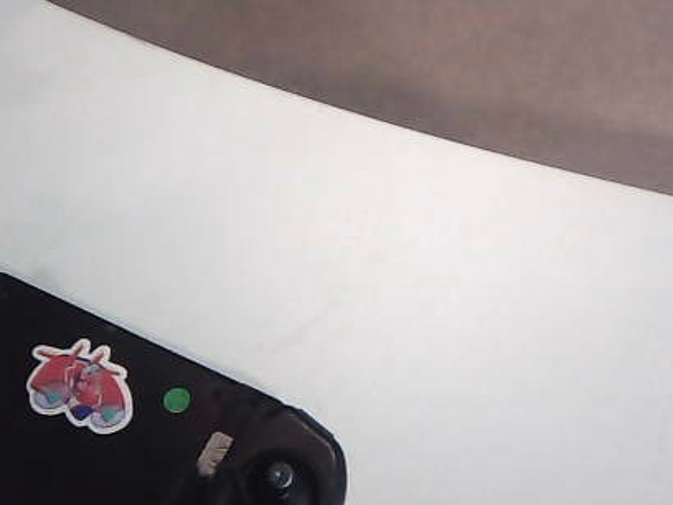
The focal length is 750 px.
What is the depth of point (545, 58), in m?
1.372
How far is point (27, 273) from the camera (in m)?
0.355
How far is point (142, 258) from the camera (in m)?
0.357
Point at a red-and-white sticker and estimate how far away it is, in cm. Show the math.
Pixel: (80, 385)
Opposite edges: (27, 387), (127, 387)
Span in the image = 127 - 27 = 100 px
Real span ≈ 3.9 cm
Depth = focal length · real span / span in the image = 750 · 3.9 / 100 = 29.2 cm
